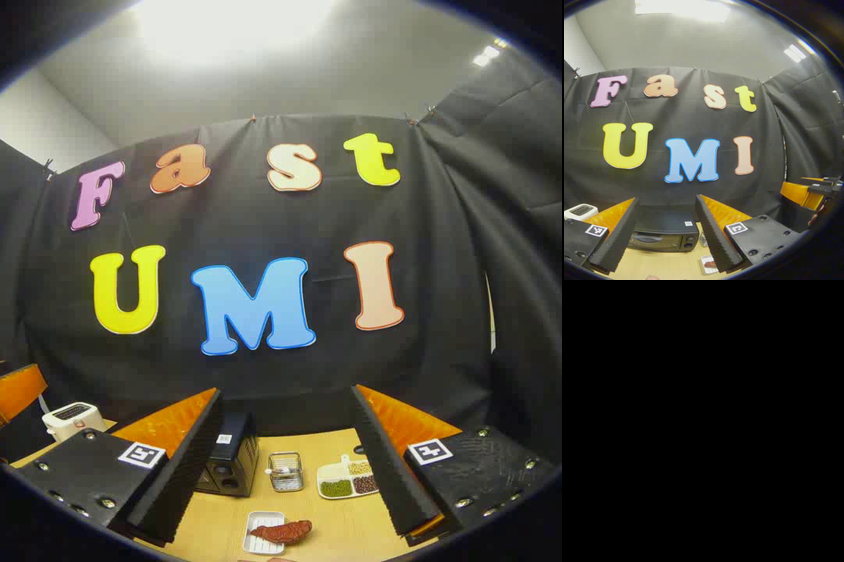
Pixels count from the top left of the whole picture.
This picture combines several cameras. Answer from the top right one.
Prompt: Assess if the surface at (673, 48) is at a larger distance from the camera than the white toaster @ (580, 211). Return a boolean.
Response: true

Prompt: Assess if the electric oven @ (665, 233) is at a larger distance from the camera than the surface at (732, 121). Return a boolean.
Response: false

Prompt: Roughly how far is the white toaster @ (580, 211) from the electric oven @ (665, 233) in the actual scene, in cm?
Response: Somewhere around 47.6 cm.

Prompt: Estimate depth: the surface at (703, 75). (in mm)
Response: Close to 946 mm.

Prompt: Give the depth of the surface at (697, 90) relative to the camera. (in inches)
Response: Its depth is about 35.4 in.

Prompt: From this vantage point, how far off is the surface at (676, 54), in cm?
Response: I'd say 161.7 cm.

